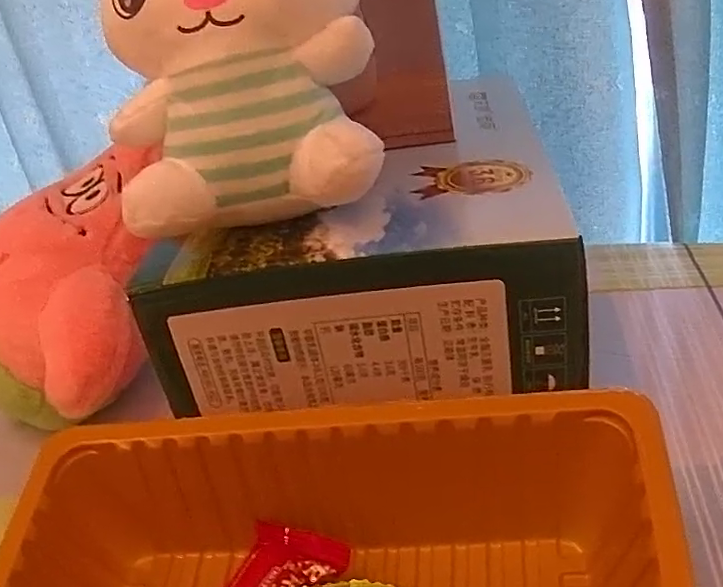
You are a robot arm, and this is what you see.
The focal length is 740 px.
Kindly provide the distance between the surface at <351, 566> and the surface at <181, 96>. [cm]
About 22.3 centimeters, straight-line.

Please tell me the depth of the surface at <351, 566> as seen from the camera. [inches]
Approximately 12.6 inches.

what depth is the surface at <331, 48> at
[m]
Around 0.316 meters.

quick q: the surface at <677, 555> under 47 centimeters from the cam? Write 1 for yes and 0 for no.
1

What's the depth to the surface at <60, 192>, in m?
It's about 0.458 meters away.

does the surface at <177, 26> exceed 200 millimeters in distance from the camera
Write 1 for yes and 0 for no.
1

